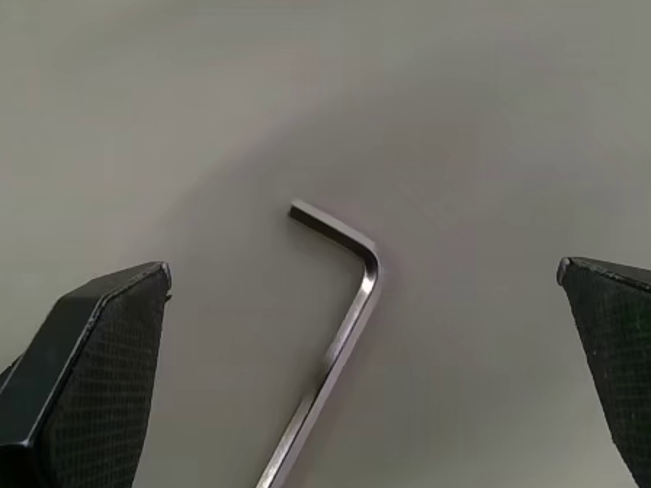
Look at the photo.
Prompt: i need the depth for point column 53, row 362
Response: Roughly 6.3 cm.

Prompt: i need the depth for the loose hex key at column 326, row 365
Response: Roughly 13.6 cm.

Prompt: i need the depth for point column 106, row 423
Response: Roughly 7.0 cm.

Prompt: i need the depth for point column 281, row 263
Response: Roughly 14.2 cm.

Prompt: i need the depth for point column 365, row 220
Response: Roughly 14.6 cm.

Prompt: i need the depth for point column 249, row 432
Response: Roughly 12.9 cm.

